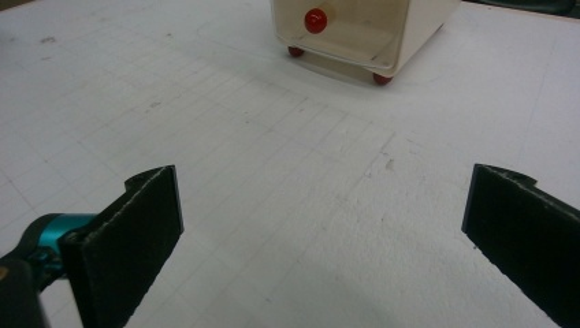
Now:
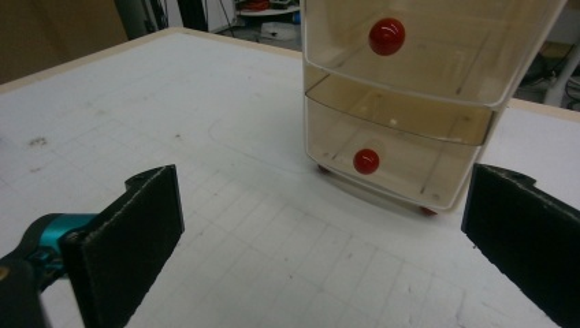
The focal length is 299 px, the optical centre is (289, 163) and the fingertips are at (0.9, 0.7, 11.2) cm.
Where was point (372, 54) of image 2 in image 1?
out of view
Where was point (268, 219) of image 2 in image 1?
[237, 87]
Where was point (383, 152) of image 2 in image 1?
[332, 15]
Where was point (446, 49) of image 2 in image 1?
out of view
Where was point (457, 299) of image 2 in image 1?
[386, 137]
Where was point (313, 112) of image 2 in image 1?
out of view
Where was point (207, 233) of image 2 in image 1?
[183, 96]
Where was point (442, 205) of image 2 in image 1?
[386, 67]
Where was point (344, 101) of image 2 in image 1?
out of view
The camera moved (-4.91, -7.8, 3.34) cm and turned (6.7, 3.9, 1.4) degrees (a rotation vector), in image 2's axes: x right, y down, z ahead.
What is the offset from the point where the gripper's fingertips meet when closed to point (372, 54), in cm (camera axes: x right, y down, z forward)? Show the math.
Match in image 1: out of view, so can't triangulate
Depth ~ 17.2 cm
Right of the camera = (x - centre x) * depth / focal length = (372 - 289) * 17.2 / 299 = 4.8 cm
Down from the camera = (y - centre y) * depth / focal length = (54 - 163) * 17.2 / 299 = -6.3 cm
Offset = (right, down, depth) - fingertips = (4.8, -6.3, 17.2) - (0.9, 0.7, 11.2) = (3.9, -7.0, 6.0) cm
If I closed now, would that point be between the fingertips? no
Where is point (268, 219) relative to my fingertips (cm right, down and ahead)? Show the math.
Match in image 1: (237, 87)
Lens distortion: small
Without the rotation = (237, 87) rotated by (-6.7, -3.9, -1.4) degrees = (216, 124)
Shift in y = 124 - 219 = -95 px
Pixels from centre = 124 - 163 = -39 px
Depth = (focal length * move down - pixels from centre * move ahead) / shift = (299 * (-7.8) - (-39) * 3.34) / (-95) = (-2332.2 - (-130.26)) / (-95) = -2201.94 / (-95) = 23.2 cm
Right of the camera = (x - centre x) * depth / focal length = (268 - 289) * 23.2 / 299 = -1.6 cm
Down from the camera = (y - centre y) * depth / focal length = (219 - 163) * 23.2 / 299 = 4.3 cm
Offset = (right, down, depth) - fingertips = (-1.6, 4.3, 23.2) - (0.9, 0.7, 11.2) = (-2.5, 3.6, 12.0) cm
If I closed now, would that point be between the fingertips? no
